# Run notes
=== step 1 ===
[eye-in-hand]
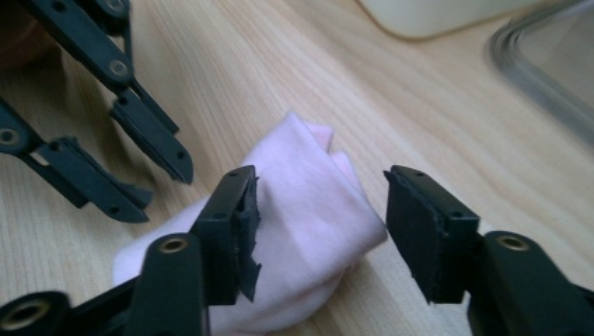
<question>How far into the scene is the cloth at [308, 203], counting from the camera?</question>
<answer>9.0 cm</answer>
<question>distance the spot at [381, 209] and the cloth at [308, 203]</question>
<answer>5.3 cm</answer>
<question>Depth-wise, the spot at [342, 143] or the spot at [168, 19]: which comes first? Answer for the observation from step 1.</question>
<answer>the spot at [342, 143]</answer>
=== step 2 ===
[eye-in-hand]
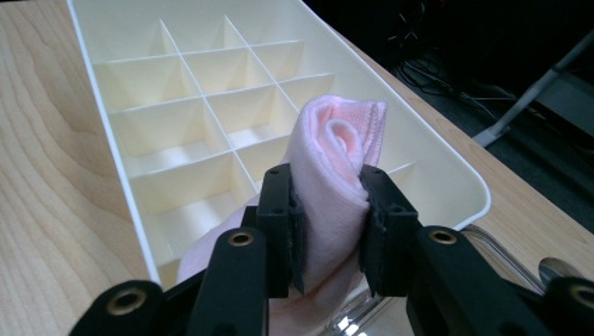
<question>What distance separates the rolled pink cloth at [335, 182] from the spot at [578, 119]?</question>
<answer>147.4 cm</answer>
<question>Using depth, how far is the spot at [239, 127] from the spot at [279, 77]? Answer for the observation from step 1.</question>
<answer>3.9 cm</answer>
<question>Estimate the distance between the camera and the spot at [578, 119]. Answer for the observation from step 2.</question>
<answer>112.0 cm</answer>
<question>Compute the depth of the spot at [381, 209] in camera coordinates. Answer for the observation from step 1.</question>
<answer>13.1 cm</answer>
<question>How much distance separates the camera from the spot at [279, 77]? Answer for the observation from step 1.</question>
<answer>16.8 cm</answer>
